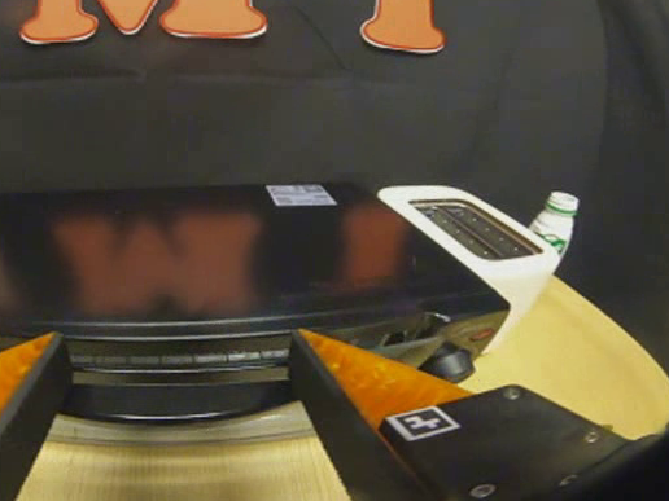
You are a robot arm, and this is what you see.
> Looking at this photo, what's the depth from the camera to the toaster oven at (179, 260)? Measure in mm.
240 mm
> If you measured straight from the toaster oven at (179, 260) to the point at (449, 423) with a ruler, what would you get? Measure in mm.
195 mm
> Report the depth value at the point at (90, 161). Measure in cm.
61.7 cm
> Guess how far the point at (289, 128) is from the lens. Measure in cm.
69.2 cm
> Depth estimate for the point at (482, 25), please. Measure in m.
0.691 m
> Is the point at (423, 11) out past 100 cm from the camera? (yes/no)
no
